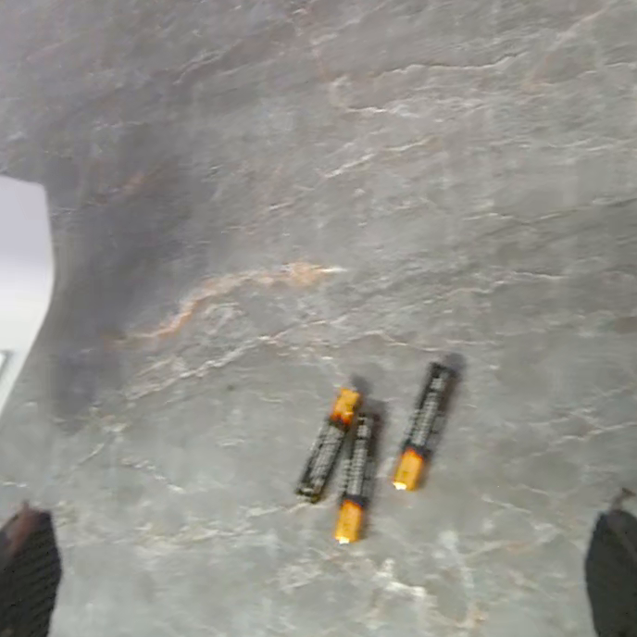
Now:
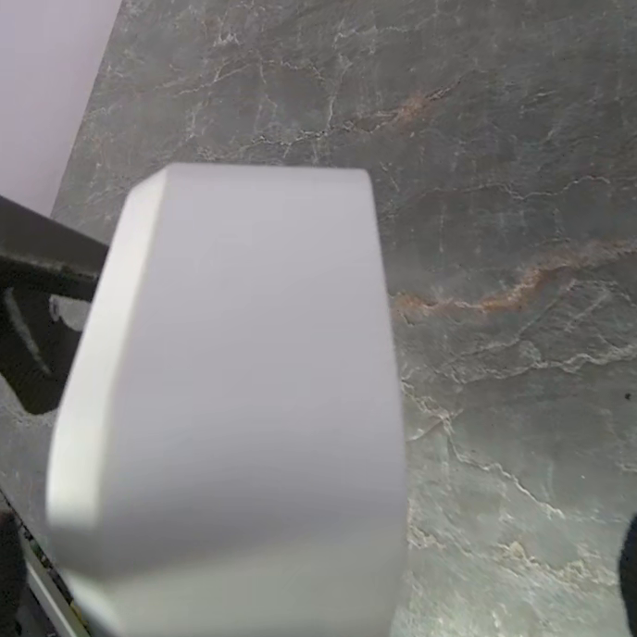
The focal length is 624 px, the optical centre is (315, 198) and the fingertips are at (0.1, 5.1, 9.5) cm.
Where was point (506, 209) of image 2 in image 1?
[181, 256]
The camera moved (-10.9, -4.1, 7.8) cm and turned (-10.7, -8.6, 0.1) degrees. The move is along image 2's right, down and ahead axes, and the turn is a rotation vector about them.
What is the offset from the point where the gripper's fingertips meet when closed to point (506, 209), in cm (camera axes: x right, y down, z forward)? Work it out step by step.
In image 1: (181, 256)
Lens distortion: small
Without the rotation = (181, 256) rotated by (10.7, 8.6, -0.1) degrees = (277, 139)
Shift in x = 277 - 506 = -229 px
Pixels from centre = 277 - 315 = -38 px
Depth = (focal length * move right - pixels from centre * move ahead) / shift = (624 * (-10.9) - (-38) * 7.8) / (-229) = (-6801.6 - (-296.4)) / (-229) = -6505.2 / (-229) = 28.4 cm
Right of the camera = (x - centre x) * depth / focal length = (506 - 315) * 28.4 / 624 = 8.7 cm
Down from the camera = (y - centre y) * depth / focal length = (209 - 198) * 28.4 / 624 = 0.5 cm
Offset = (right, down, depth) - fingertips = (8.7, 0.5, 28.4) - (0.1, 5.1, 9.5) = (8.6, -4.6, 18.9) cm
If I closed now, would that point be between the fingertips? no
